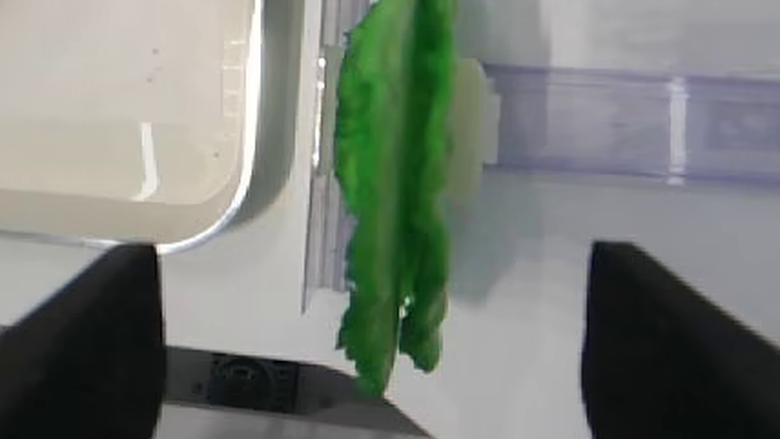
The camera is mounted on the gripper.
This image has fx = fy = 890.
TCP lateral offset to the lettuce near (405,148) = right 0.7 cm
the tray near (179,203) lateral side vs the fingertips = left
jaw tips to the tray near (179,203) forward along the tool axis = 16.3 cm
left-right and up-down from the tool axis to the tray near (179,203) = left 6.4 cm, down 6.9 cm
